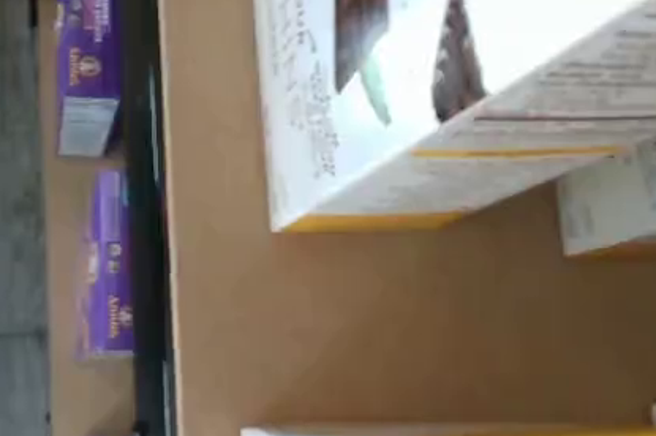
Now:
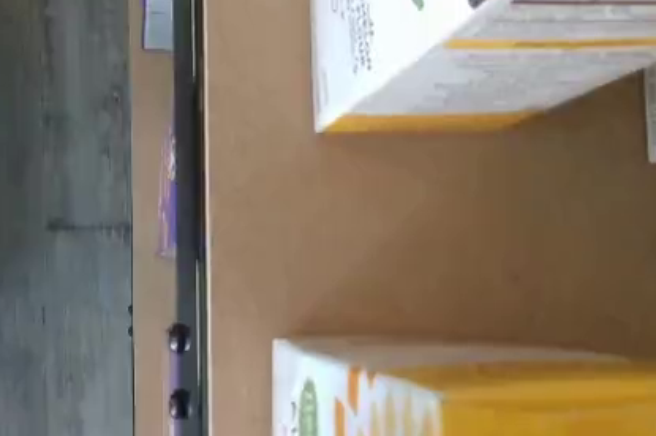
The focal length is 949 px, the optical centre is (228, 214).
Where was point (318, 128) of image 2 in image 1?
[275, 228]
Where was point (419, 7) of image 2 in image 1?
[386, 122]
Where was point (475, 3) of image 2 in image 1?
[442, 119]
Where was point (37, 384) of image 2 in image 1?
out of view
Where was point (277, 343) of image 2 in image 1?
[247, 433]
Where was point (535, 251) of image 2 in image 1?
[473, 338]
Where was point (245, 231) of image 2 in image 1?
[211, 327]
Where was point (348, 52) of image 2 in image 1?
[309, 160]
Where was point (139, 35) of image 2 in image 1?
[55, 142]
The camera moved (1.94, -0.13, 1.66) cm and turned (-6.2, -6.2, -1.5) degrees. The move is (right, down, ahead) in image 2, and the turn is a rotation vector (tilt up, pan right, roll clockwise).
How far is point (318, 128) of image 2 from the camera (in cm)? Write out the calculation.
Match in image 1: (275, 228)
Lens distortion: small
Without the rotation = (275, 228) rotated by (6.2, 6.2, 1.5) degrees = (380, 127)
Disparity in x = 380 − 318 = 62 px
Pixels from centre = 380 − 228 = 152 px
Depth = (focal length × move right − pixels from centre × move ahead) ÷ disparity = (949 × 1.94 − 152 × 1.66) ÷ 62 = (1841.06 − 252.32) ÷ 62 = 1588.74 ÷ 62 = 25.6 cm
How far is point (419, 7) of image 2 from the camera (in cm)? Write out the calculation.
Match in image 1: (386, 122)
Lens distortion: small
Without the rotation = (386, 122) rotated by (6.2, 6.2, 1.5) degrees = (501, 19)
Disparity in x = 501 − 419 = 82 px
Pixels from centre = 501 − 228 = 273 px
Depth = (focal length × move right − pixels from centre × move ahead) ÷ disparity = (949 × 1.94 − 273 × 1.66) ÷ 82 = (1841.06 − 453.18) ÷ 82 = 1387.88 ÷ 82 = 16.9 cm
